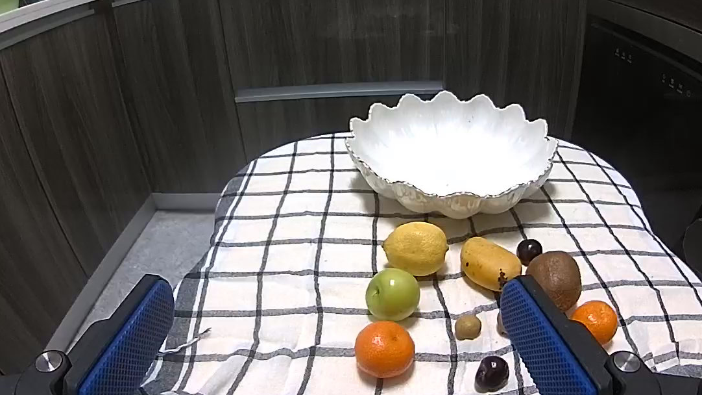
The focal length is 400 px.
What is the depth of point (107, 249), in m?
1.03
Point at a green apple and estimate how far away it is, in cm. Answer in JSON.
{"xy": [394, 292], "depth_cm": 32.4}
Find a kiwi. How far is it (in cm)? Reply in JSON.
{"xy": [556, 272], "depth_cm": 30.9}
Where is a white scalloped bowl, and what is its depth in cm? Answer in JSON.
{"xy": [444, 154], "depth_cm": 59.0}
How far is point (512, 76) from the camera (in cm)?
101.3
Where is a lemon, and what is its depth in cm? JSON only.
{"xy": [415, 249], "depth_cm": 36.7}
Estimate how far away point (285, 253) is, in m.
0.43
